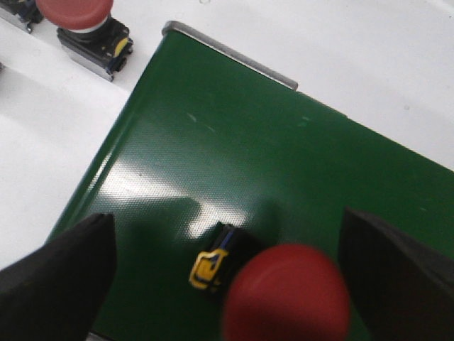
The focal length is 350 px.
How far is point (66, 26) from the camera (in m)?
0.179
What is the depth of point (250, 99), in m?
0.188
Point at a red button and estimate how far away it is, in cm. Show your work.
Location: (289, 294)
Edges: (228, 292), (347, 292)
Size in the image = 347 − 228 = 119 px
Physical size ≈ 3.7 cm
Depth = focal length × physical size / size in the image = 350 × 3.7 / 119 = 10.9 cm
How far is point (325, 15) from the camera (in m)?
0.284
